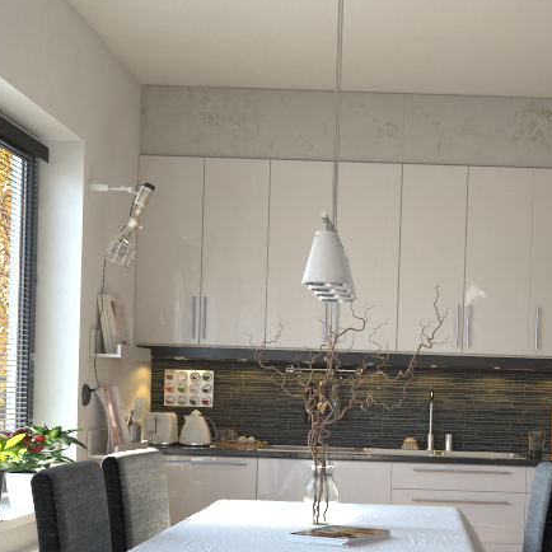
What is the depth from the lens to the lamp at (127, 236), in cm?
517.6
